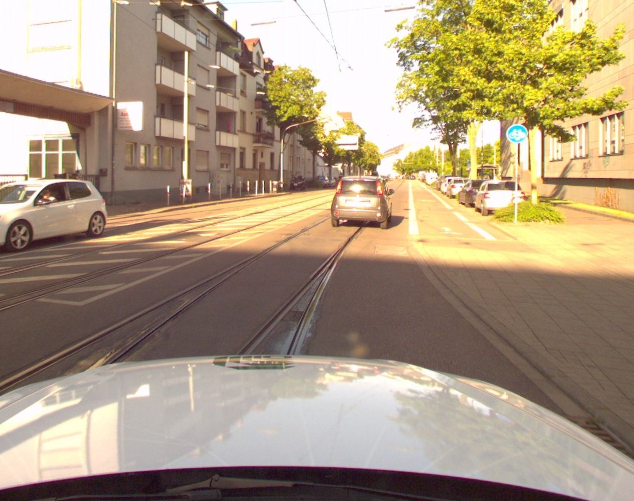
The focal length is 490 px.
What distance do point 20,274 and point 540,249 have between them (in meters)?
10.4

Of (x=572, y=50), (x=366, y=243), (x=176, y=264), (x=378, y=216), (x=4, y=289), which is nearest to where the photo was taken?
(x=4, y=289)

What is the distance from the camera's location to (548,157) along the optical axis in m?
31.5

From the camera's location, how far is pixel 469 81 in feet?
54.1

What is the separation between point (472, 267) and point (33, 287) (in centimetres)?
688

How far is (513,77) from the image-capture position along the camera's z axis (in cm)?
1634

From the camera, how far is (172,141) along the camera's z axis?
2717 centimetres

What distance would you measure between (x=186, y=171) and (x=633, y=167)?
763 inches

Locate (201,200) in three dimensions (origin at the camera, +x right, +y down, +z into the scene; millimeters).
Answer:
(-6652, -2758, 26671)

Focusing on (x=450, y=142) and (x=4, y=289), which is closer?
(x=4, y=289)

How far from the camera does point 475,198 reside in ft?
83.1

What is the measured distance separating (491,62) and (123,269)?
14.9m

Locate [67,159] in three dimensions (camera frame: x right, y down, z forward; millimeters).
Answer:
(-14625, -5042, 26022)

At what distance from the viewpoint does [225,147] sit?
3562 centimetres

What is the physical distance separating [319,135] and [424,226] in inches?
1653

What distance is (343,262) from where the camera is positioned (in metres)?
8.81

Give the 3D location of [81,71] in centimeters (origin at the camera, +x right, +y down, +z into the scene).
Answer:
(-1124, -826, 2071)

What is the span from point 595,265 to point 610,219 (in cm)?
949

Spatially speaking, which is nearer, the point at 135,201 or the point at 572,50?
the point at 572,50

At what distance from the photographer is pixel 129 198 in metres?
23.2

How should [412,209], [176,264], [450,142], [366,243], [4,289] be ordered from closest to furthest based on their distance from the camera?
[4,289]
[176,264]
[366,243]
[412,209]
[450,142]

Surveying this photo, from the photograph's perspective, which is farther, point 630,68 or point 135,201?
point 135,201

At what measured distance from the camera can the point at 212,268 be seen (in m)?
7.82
